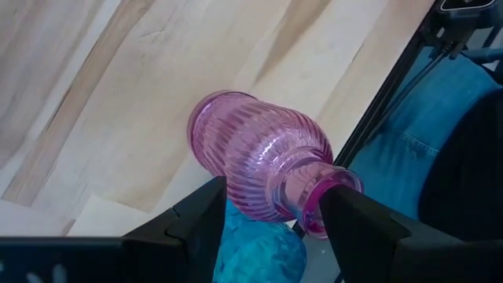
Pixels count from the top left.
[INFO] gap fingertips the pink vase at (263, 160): 14 mm
